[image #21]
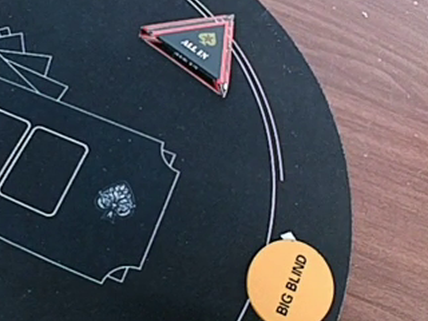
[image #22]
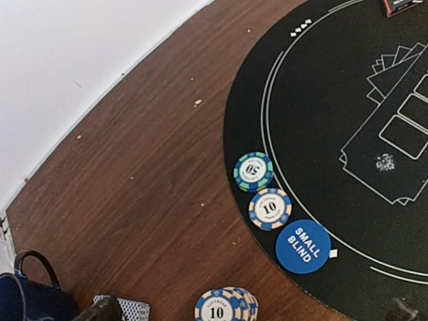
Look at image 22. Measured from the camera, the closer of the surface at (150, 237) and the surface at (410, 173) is the surface at (410, 173).
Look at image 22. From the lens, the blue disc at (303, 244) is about 26 cm away.
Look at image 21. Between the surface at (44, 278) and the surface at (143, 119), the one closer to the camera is the surface at (44, 278).
